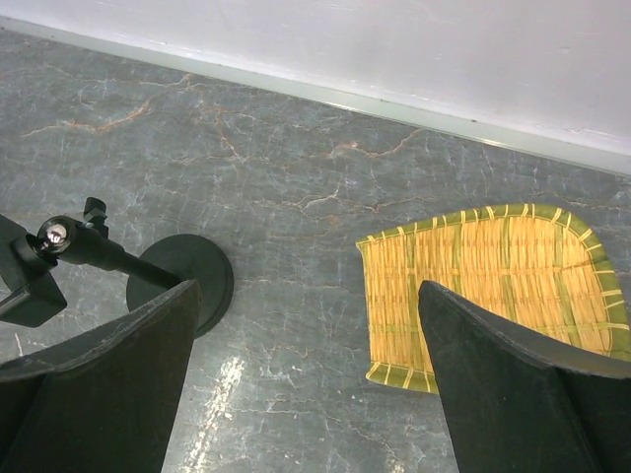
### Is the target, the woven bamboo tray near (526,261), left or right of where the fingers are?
right

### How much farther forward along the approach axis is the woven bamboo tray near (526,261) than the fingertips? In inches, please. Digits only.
5

